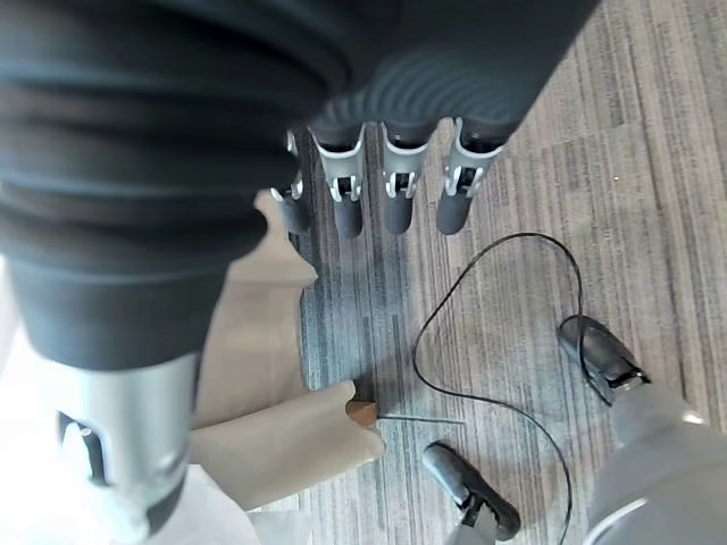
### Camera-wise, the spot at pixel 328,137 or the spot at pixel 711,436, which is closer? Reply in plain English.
The spot at pixel 328,137, by the look of it.

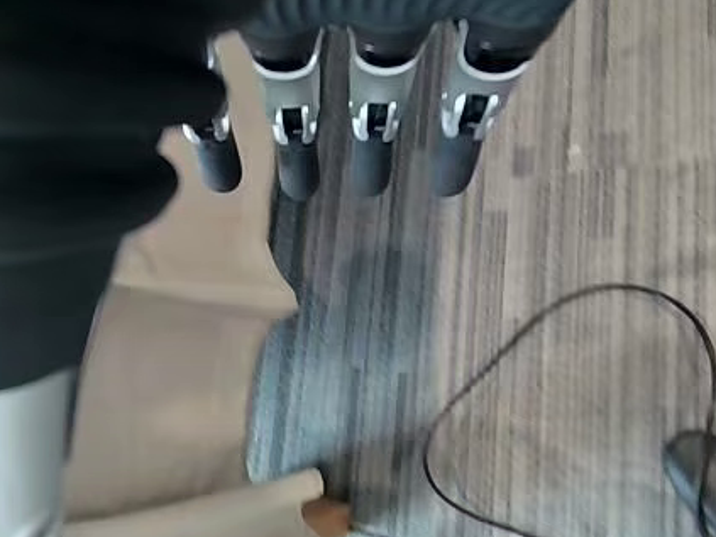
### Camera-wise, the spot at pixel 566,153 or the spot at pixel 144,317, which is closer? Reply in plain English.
The spot at pixel 144,317, by the look of it.

